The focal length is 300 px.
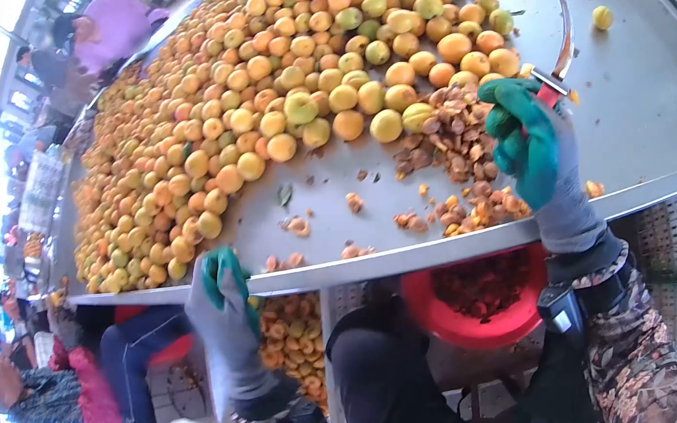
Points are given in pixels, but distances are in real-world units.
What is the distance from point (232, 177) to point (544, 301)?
1.551 feet

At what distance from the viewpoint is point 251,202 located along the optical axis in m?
0.502

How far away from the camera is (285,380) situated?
11.65 inches

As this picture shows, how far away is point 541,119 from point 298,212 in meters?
0.354

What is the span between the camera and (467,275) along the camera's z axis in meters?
0.610

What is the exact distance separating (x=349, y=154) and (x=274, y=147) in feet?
0.387

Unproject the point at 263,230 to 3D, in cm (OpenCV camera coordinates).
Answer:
(-12.0, 3.1, 47.7)

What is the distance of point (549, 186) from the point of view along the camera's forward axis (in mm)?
198

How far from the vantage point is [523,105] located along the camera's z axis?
0.197 metres

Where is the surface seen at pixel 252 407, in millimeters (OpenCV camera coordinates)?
(-91, 194, 247)

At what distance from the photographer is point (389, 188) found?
1.329 ft

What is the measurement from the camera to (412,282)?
0.521 m

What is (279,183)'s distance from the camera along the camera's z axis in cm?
48.3

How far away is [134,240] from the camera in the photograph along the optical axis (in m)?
0.567

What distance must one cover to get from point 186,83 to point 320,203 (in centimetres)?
45.2

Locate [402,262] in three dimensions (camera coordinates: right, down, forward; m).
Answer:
(0.070, 0.056, 0.327)
